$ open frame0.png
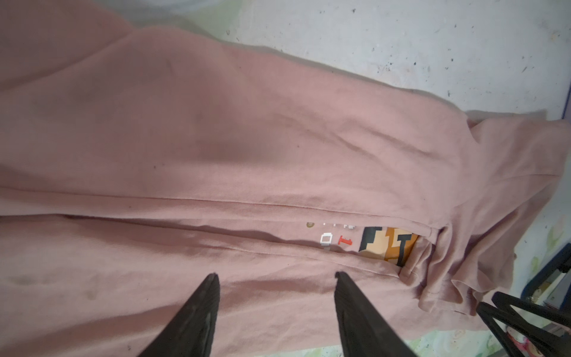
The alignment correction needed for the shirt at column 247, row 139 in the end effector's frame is 21 millimetres left and 41 millimetres up.
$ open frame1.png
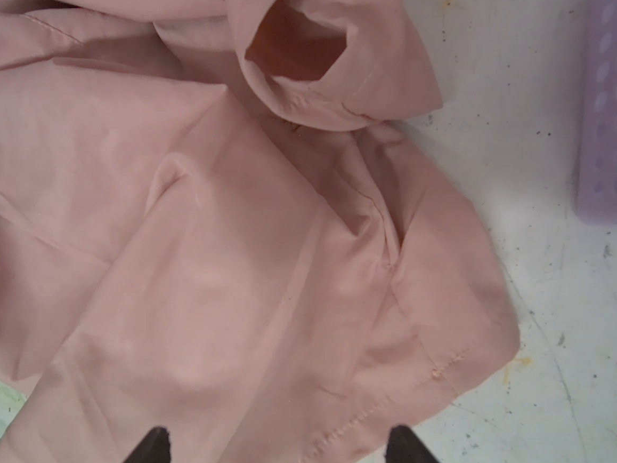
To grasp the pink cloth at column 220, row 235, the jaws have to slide left.
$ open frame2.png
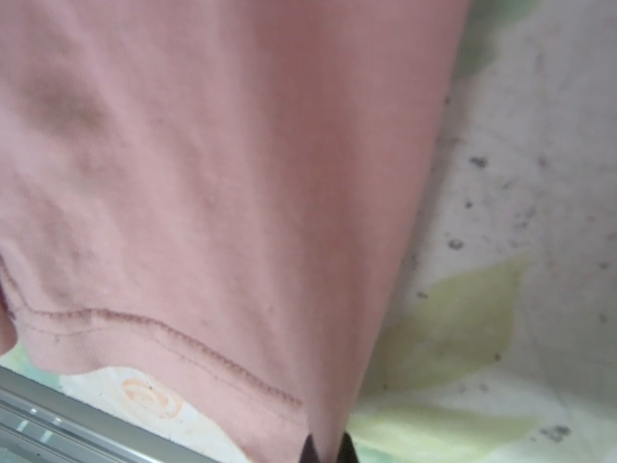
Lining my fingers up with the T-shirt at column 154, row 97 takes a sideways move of 30 millimetres left.
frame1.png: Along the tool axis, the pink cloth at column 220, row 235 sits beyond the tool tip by 85 millimetres.
